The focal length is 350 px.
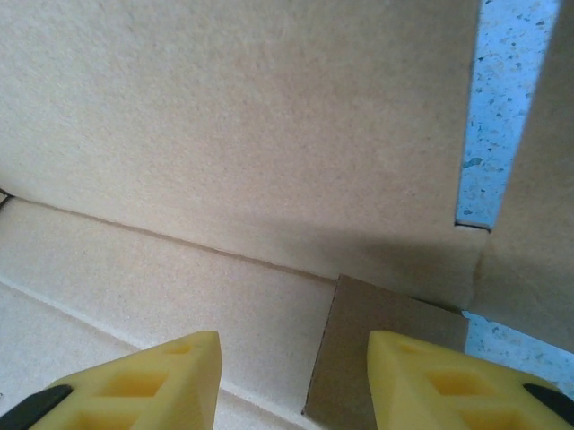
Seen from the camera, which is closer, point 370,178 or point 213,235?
point 370,178

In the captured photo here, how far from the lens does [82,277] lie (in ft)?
0.635

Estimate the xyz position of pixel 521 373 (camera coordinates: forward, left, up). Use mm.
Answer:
(67, -45, -30)

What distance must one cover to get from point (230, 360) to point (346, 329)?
6.5 centimetres

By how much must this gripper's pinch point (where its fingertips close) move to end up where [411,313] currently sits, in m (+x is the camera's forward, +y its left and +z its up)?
(0.008, -0.034, 0.007)

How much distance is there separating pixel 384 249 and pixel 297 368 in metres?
0.068

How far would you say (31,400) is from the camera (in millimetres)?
60

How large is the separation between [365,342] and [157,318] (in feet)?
0.361

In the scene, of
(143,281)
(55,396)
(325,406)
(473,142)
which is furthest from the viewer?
(143,281)

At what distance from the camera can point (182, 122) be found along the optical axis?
0.079 meters

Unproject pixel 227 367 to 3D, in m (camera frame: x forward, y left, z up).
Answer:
(0.142, 0.025, -0.061)

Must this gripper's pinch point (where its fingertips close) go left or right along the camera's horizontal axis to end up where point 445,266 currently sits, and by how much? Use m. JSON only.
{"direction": "right", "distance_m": 0.038}

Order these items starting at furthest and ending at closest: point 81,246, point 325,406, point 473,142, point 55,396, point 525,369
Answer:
point 81,246 → point 473,142 → point 525,369 → point 325,406 → point 55,396

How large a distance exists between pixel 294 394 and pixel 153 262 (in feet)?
0.315

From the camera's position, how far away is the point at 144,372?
71mm

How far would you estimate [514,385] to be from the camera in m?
0.062

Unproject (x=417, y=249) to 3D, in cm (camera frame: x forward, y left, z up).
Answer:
(8.5, -3.1, -0.8)

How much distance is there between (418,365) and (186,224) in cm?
10.4

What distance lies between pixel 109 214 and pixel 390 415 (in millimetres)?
162

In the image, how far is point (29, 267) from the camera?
21.2 cm

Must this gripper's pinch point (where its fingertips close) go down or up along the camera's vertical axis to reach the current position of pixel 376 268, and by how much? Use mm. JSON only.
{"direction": "up", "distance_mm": 20}

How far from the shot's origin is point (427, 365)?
7.1cm

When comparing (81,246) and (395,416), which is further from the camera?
(81,246)

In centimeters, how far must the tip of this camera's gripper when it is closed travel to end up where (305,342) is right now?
4.5

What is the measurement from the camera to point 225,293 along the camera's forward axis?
156 millimetres

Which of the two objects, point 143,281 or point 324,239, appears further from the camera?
point 143,281

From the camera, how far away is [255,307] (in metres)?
0.148
